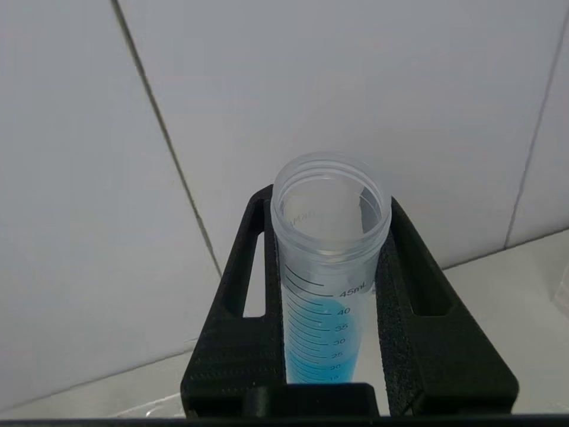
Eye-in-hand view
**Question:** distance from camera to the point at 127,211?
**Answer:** 34.5cm

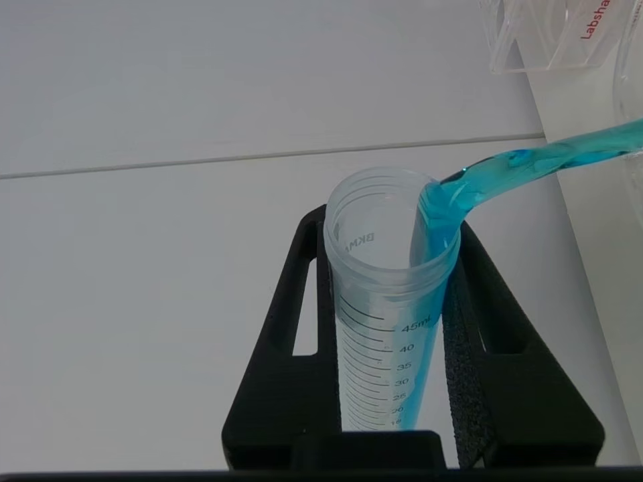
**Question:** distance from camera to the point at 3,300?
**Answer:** 37.6cm

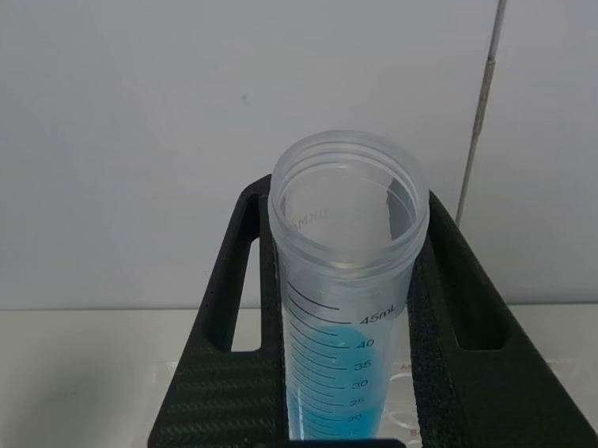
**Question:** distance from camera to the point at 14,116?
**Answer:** 28.9cm

